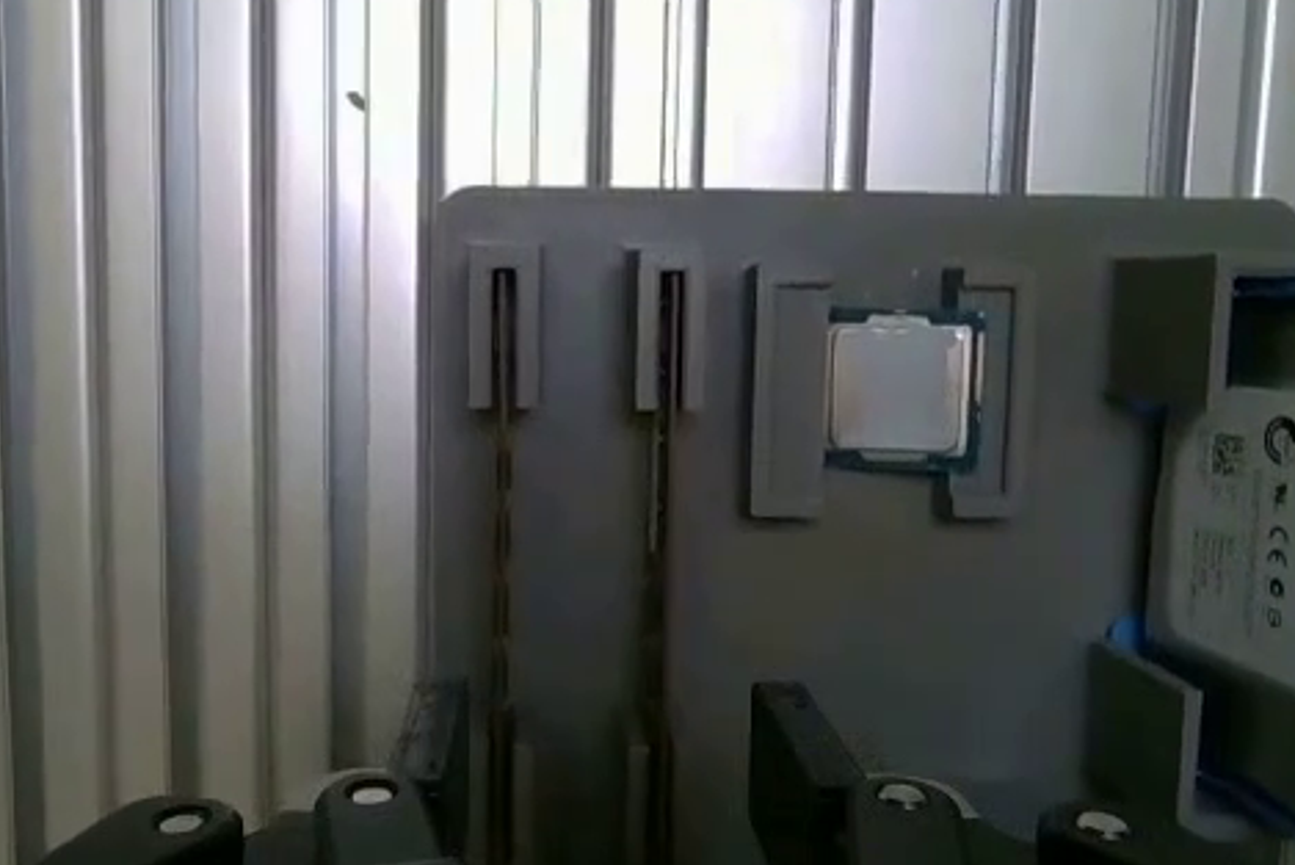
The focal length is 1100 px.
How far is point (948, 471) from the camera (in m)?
0.252
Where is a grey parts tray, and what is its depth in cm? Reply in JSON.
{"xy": [937, 606], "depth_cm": 26.5}
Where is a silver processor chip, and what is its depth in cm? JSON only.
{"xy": [901, 371], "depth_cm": 25.0}
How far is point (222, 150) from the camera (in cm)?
25.7
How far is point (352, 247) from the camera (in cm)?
26.0
